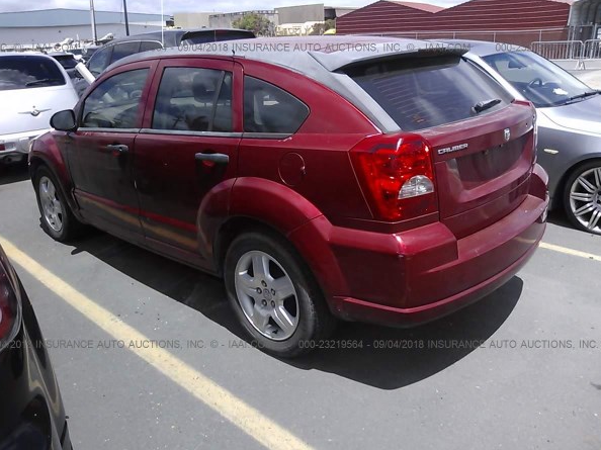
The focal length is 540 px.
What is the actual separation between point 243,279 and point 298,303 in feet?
1.50

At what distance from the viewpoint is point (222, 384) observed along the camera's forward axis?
9.78 ft

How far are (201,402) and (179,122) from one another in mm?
1729

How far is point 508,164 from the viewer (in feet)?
10.1

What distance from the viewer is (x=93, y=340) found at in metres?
3.46

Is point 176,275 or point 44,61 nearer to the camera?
point 176,275

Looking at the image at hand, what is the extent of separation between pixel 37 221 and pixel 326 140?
442cm

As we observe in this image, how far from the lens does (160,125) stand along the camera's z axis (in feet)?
11.8

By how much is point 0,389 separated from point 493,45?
5.85 metres

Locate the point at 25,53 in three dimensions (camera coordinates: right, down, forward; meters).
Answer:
(-4.22, -2.64, 8.26)

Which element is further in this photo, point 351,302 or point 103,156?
point 103,156

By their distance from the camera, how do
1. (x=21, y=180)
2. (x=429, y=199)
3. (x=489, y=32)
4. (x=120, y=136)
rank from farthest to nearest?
(x=489, y=32), (x=21, y=180), (x=120, y=136), (x=429, y=199)

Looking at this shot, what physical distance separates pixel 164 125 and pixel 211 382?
1.68m

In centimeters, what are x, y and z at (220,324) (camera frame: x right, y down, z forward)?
(-54, 66, 360)

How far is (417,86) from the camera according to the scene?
2930mm

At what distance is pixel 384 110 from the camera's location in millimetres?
2669

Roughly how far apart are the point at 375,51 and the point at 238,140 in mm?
903

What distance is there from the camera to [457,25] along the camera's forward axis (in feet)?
118

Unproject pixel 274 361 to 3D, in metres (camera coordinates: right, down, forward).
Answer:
(-0.15, 0.80, 3.18)

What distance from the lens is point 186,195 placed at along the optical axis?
3.40 m

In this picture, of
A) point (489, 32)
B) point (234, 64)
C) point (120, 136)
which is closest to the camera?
point (234, 64)

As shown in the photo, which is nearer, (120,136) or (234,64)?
(234,64)

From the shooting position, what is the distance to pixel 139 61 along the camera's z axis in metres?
3.89
